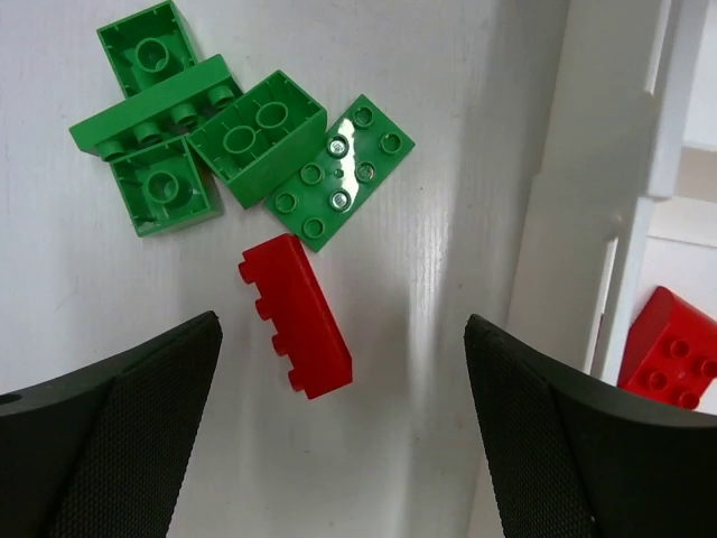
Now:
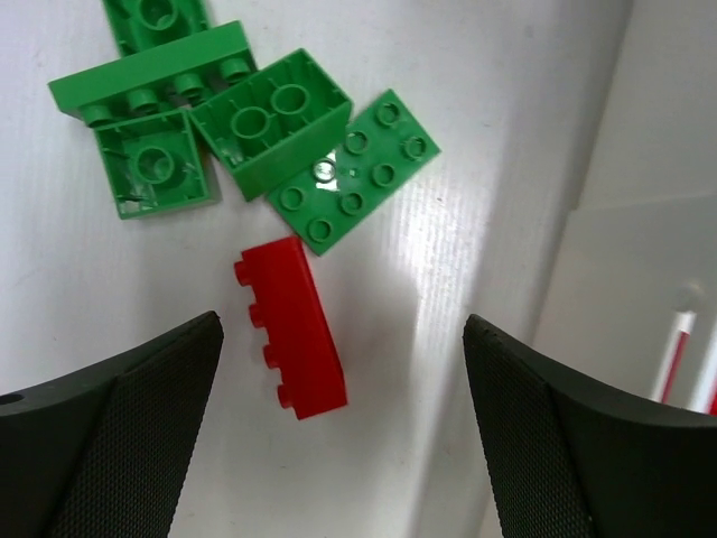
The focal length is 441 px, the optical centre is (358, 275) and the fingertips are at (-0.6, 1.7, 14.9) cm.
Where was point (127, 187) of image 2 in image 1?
[143, 211]
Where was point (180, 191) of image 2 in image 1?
[188, 207]
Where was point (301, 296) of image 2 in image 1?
[300, 287]
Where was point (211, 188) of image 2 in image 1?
[213, 202]
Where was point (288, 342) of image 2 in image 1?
[293, 330]
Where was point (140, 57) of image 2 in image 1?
[141, 96]
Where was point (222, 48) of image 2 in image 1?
[208, 79]
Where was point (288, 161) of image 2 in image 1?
[276, 169]
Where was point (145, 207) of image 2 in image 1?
[158, 224]
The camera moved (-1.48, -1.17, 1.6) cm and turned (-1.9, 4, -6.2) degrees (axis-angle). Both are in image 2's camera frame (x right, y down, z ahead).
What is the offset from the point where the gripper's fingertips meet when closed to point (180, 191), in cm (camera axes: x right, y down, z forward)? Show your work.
Match in image 1: (188, 207)
Lens distortion: small
With the camera's turn undone = (188, 207) rotated by (1.9, -4, 6.2) degrees = (160, 169)
Disparity in y = 169 − 191 = -22 px
Pixels from centre = 169 − 275 = -106 px
Depth = (focal length × move down − pixels from centre × move ahead) / disparity = (441 × (-1.17) − (-106) × 1.6) / (-22) = (-515.97 − (-169.6)) / (-22) = -346.37 / (-22) = 15.7 cm
Right of the camera = (x − centre x) × depth / focal length = (180 − 358) × 15.7 / 441 = -6.3 cm
Down from the camera = (y − centre y) × depth / focal length = (191 − 275) × 15.7 / 441 = -3.0 cm
Offset = (right, down, depth) − fingertips = (-6.3, -3.0, 15.7) − (-0.6, 1.7, 14.9) = (-5.7, -4.7, 0.8) cm
Is that point where the fingertips would close? no
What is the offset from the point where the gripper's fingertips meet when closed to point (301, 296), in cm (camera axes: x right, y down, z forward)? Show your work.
Match in image 1: (300, 287)
Lens distortion: small
With the camera's turn undone = (300, 287) rotated by (1.9, -4, 6.2) degrees = (268, 264)
Disparity in x = 268 − 301 = -33 px
Pixels from centre = 268 − 358 = -90 px
Depth = (focal length × move right − pixels from centre × move ahead) / disparity = (441 × (-1.48) − (-90) × 1.6) / (-33) = (-652.68 − (-144)) / (-33) = -508.68 / (-33) = 15.4 cm
Right of the camera = (x − centre x) × depth / focal length = (301 − 358) × 15.4 / 441 = -2.0 cm
Down from the camera = (y − centre y) × depth / focal length = (296 − 275) × 15.4 / 441 = 0.7 cm
Offset = (right, down, depth) − fingertips = (-2.0, 0.7, 15.4) − (-0.6, 1.7, 14.9) = (-1.4, -1.0, 0.5) cm
Is that point where the fingertips would close? maybe
